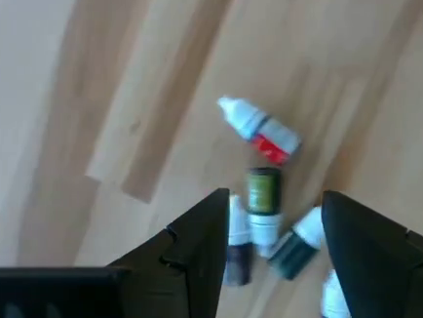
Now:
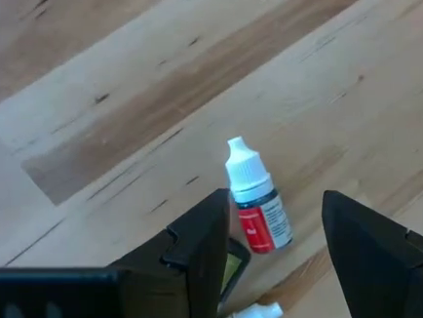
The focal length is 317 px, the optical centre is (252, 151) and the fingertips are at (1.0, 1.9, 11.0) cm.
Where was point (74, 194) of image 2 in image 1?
[154, 193]
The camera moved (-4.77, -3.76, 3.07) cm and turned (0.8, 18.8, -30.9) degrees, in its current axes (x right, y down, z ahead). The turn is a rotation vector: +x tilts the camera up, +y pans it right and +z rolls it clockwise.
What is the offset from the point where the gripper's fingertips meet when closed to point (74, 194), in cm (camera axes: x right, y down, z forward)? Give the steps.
Match in image 1: (154, 193)
Lens distortion: small
Corrected for the turn = (154, 193) rotated by (-0.8, -18.8, 30.9) degrees = (16, 108)
Shift in y = 108 − 194 = -86 px
Pixels from centre = 108 − 151 = -43 px
Depth = (focal length × move down − pixels from centre × move ahead) / shift = (317 × (-3.76) − (-43) × 3.07) / (-86) = (-1191.92 − (-132.01)) / (-86) = -1059.91 / (-86) = 12.3 cm
Right of the camera = (x − centre x) × depth / focal length = (74 − 252) × 12.3 / 317 = -6.9 cm
Down from the camera = (y − centre y) × depth / focal length = (194 − 151) × 12.3 / 317 = 1.7 cm
From the fingertips = (right, down, depth) − fingertips = (-6.9, 1.7, 12.3) − (1.0, 1.9, 11.0) = (-7.9, -0.2, 1.3) cm
Between the fingers? no
